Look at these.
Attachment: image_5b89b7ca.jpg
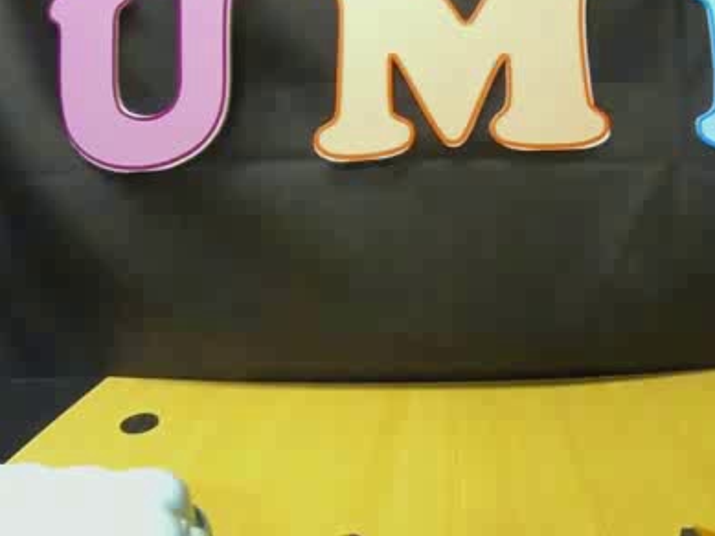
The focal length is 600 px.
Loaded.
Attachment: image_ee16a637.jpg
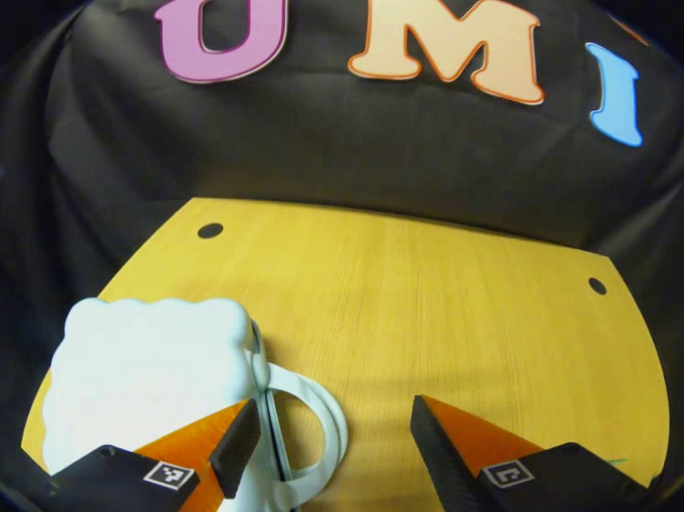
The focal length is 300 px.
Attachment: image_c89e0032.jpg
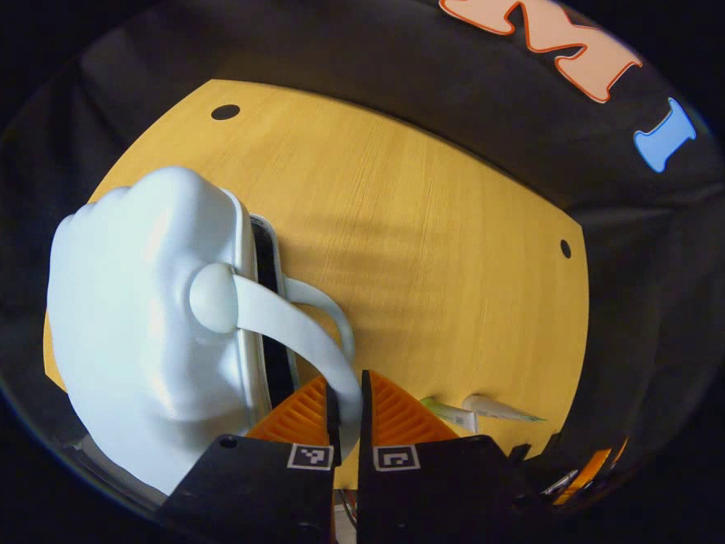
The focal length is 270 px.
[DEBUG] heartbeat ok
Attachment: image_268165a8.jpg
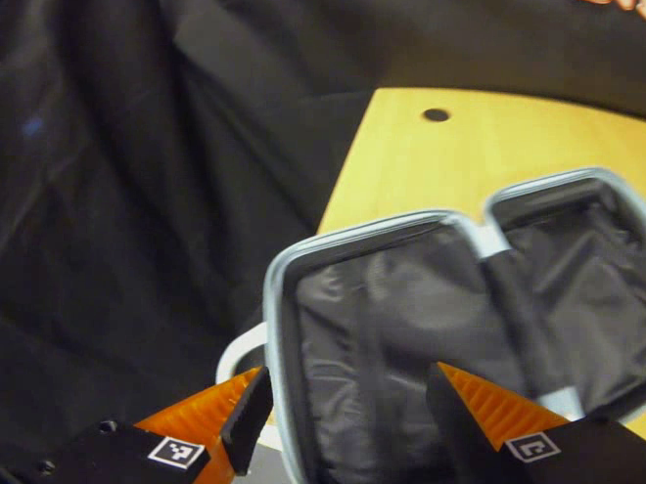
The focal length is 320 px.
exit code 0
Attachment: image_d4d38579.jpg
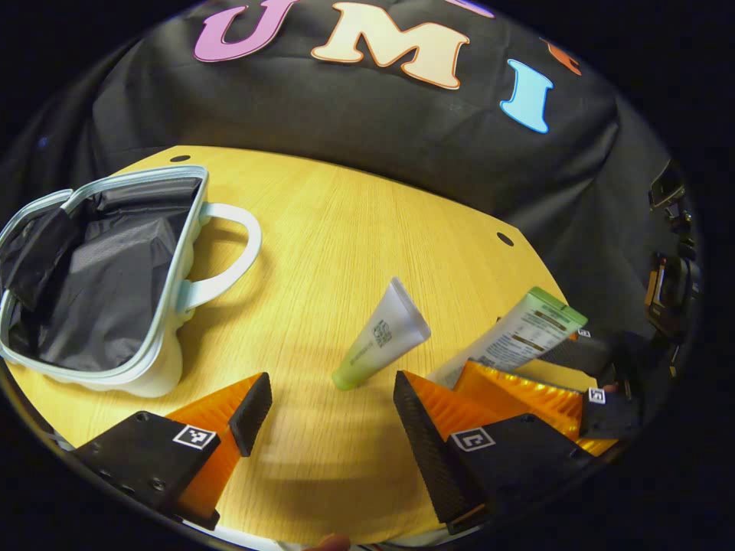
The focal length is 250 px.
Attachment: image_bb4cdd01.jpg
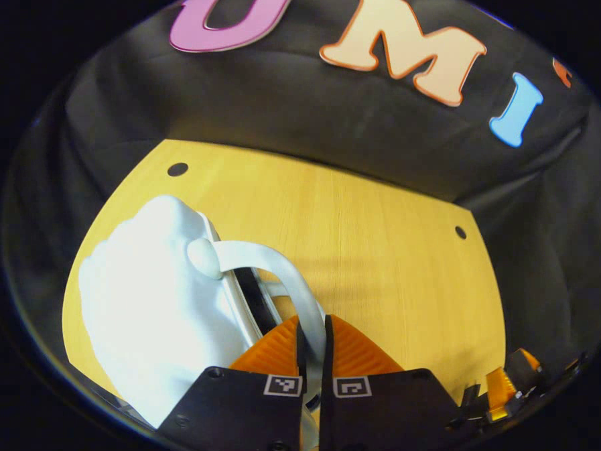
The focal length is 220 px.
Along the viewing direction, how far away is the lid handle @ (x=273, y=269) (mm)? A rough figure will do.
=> 136
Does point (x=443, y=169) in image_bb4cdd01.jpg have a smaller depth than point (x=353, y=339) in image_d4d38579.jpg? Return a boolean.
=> False
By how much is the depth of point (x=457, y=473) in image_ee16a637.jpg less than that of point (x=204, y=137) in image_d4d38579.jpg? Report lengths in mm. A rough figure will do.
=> 395
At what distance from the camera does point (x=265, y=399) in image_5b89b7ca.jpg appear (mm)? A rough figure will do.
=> 687
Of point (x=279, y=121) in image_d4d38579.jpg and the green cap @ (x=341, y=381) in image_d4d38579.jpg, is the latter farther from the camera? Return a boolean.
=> False
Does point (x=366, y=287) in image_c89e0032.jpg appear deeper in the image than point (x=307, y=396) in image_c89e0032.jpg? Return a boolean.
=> True
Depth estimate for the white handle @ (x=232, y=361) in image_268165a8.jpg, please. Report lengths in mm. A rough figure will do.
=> 270
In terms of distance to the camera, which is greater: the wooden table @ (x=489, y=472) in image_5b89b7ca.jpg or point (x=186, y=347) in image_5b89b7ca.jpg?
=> point (x=186, y=347) in image_5b89b7ca.jpg
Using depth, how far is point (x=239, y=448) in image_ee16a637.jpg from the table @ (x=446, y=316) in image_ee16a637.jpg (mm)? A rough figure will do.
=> 346
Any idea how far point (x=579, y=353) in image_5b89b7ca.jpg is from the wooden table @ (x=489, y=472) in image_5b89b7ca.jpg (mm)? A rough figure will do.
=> 255
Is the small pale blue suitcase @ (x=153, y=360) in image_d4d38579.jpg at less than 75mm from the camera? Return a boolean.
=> False
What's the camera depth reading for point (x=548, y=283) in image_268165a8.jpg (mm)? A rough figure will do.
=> 278
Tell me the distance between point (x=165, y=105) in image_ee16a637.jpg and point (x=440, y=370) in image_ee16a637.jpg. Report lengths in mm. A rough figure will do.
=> 707
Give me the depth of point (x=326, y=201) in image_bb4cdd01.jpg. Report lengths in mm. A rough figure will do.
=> 479
